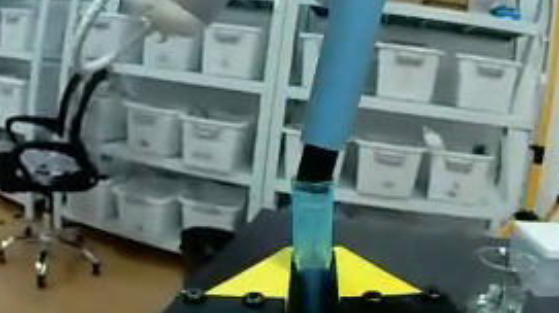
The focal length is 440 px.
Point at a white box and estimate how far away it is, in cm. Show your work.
Location: (405, 75)
Edges: (403, 100), (409, 47)
Apparent size = sqrt((409 - 403)^2 + (100 - 47)^2) = 53 px
Actual size: about 22.9 cm
Distance = focal length * actual size / apparent size = 440 * 22.9 / 53 = 190.1 cm
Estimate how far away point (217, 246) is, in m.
1.786
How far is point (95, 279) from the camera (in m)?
1.640
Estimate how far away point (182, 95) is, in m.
2.309
